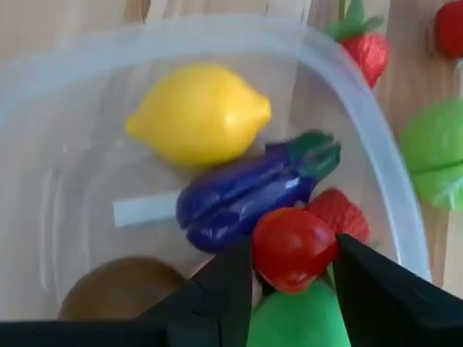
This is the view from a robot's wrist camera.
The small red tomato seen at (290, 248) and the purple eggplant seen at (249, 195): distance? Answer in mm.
37
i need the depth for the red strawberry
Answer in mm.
128
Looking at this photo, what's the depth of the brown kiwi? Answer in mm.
110
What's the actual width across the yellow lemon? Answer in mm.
45
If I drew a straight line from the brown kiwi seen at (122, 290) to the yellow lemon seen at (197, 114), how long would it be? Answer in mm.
68
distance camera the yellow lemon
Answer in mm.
132
